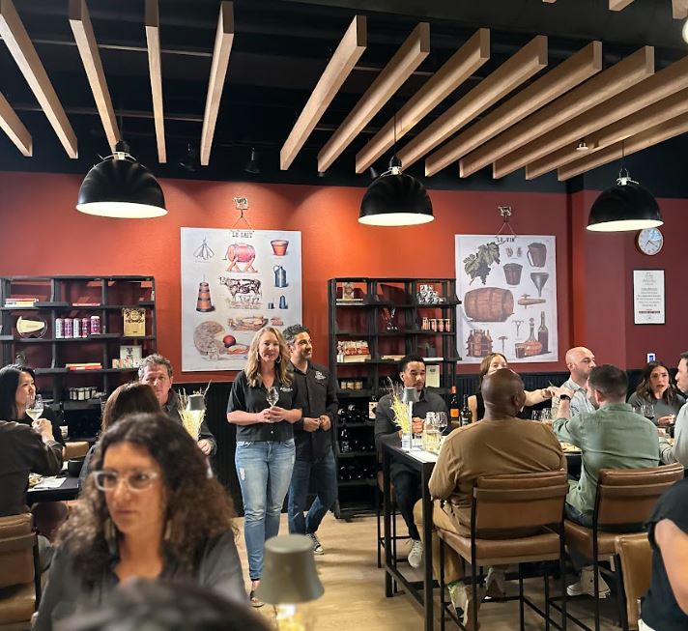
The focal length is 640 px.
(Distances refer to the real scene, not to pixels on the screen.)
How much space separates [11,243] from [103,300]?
3.66 ft

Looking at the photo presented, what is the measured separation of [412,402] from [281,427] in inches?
35.4

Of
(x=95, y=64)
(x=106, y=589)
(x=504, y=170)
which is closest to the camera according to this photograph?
(x=106, y=589)

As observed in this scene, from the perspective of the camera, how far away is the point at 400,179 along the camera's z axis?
453cm

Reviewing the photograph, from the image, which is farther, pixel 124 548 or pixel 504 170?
pixel 504 170

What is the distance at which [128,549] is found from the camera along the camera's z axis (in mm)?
1591

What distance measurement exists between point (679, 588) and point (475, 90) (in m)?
3.79

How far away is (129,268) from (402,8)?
381 cm

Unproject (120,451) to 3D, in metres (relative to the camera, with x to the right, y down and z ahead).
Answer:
(-0.55, 0.33, 1.55)

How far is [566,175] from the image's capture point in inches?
271

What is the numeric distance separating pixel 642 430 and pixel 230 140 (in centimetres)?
479

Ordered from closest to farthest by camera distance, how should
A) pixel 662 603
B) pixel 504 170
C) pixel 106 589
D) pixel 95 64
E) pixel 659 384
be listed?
pixel 106 589, pixel 662 603, pixel 95 64, pixel 659 384, pixel 504 170

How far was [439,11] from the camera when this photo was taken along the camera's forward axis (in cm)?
410

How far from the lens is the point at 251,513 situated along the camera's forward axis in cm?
418

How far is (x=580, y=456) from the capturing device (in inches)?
154

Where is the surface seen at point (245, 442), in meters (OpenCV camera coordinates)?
(-0.65, 0.84, 4.23)

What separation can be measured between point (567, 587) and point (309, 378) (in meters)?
2.32

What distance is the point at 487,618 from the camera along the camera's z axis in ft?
13.0

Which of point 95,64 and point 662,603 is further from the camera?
point 95,64

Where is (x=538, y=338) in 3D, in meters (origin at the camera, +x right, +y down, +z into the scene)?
(2.28, 0.27, 7.46)

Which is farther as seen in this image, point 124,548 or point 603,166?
point 603,166

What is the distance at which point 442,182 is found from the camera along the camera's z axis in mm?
7301

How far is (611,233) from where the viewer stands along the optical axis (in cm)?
751
